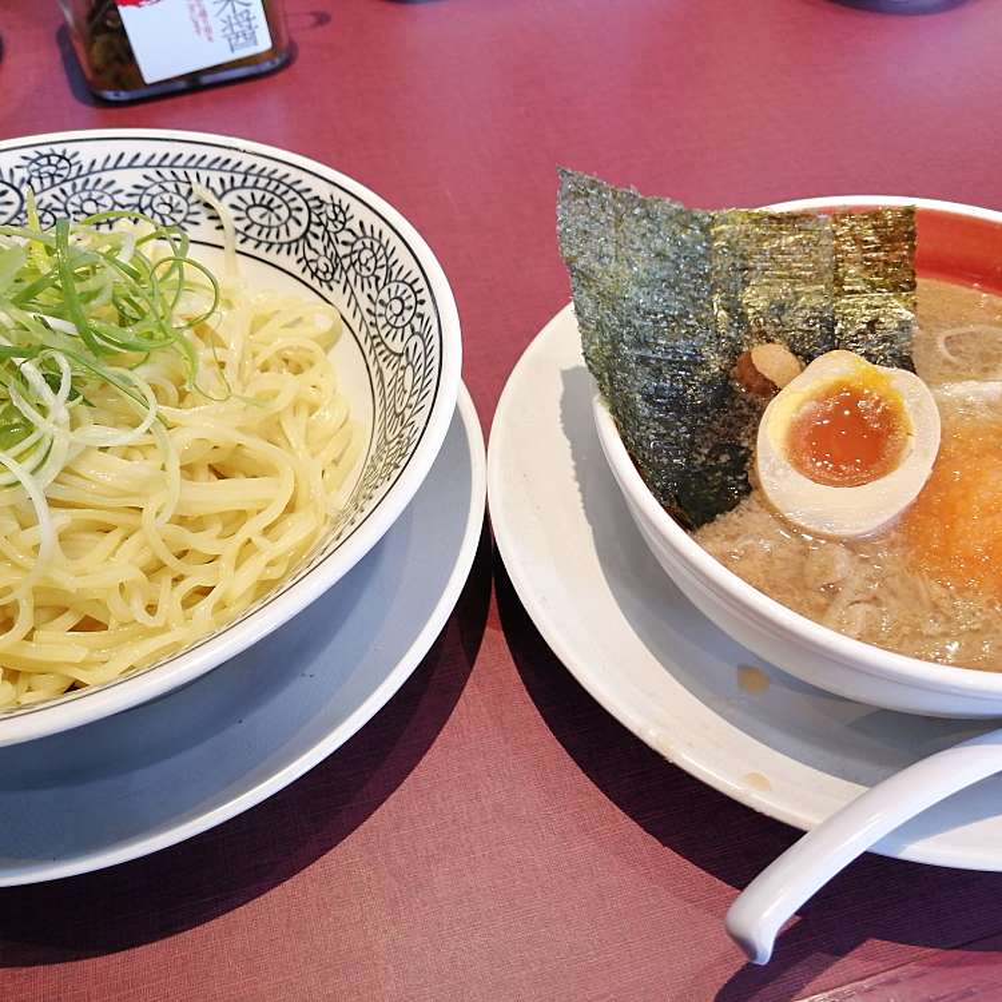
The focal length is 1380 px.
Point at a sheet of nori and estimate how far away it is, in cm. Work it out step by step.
Pixel: (710, 317)
Opposite edges: (592, 370), (913, 237)
Apparent size = sqrt((913 - 592)**2 + (370 - 237)**2) = 347 px
True size ~ 8.7 cm
Distance from the camera = focal length * true size / apparent size = 1380 * 8.7 / 347 = 34.6 cm
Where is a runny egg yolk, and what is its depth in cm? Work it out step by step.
Pixel: (847, 433)
Opposite edges: (790, 461), (902, 408)
Apparent size = sqrt((902 - 790)**2 + (461 - 408)**2) = 124 px
True size ~ 3.1 cm
Distance from the camera = focal length * true size / apparent size = 1380 * 3.1 / 124 = 34.5 cm
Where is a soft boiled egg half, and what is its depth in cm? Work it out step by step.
Pixel: (847, 445)
Opposite edges: (776, 509), (921, 380)
Apparent size = sqrt((921 - 776)**2 + (509 - 380)**2) = 194 px
True size ~ 4.8 cm
Distance from the camera = focal length * true size / apparent size = 1380 * 4.8 / 194 = 34.1 cm
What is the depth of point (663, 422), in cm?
33.6
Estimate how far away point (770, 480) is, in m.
0.337
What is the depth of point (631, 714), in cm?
30.0
